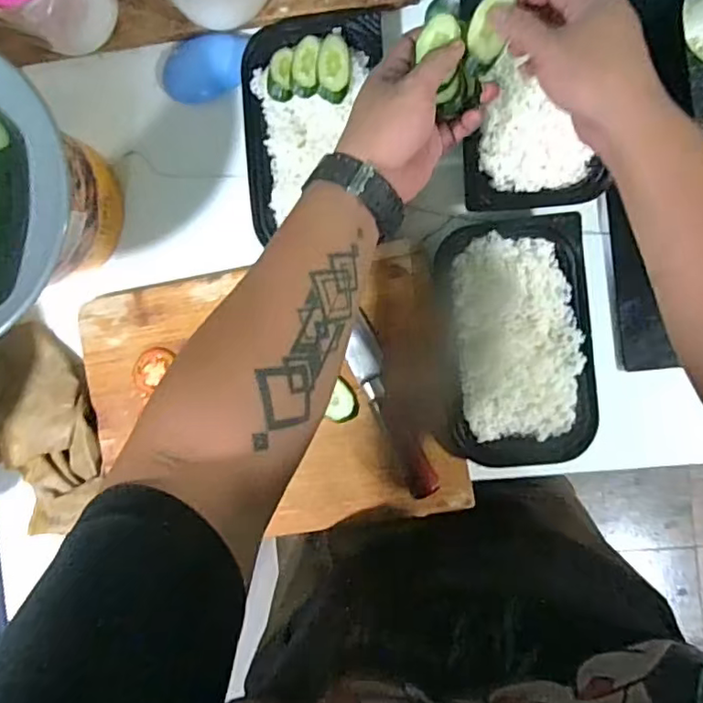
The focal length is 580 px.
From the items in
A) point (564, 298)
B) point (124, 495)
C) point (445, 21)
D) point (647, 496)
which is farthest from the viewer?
point (647, 496)

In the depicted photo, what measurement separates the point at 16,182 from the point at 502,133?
413mm

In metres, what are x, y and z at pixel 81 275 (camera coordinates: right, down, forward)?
(-0.283, -0.081, 0.595)

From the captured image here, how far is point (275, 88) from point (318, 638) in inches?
21.57

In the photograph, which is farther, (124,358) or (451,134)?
(124,358)

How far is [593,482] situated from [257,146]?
4.306 feet

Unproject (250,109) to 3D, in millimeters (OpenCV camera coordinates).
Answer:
(-97, -231, 531)

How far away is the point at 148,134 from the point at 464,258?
338mm

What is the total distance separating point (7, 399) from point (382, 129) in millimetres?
469

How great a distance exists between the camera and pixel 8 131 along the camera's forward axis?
16.03 inches

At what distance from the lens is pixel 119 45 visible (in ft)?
1.789

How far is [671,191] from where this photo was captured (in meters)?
0.354

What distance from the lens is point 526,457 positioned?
565 millimetres

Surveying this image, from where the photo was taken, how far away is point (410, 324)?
1.827 feet

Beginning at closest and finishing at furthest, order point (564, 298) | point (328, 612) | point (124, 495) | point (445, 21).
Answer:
point (124, 495) → point (445, 21) → point (564, 298) → point (328, 612)

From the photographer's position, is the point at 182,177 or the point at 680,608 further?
the point at 680,608

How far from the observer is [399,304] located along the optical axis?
0.556 m

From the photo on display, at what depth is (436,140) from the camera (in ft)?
1.483

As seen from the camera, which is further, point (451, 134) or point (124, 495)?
point (451, 134)

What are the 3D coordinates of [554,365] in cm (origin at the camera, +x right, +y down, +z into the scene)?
(18.4, 1.1, 54.5)

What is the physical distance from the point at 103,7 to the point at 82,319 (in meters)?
0.300

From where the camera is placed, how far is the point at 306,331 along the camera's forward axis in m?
0.351

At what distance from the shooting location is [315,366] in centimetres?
35.6
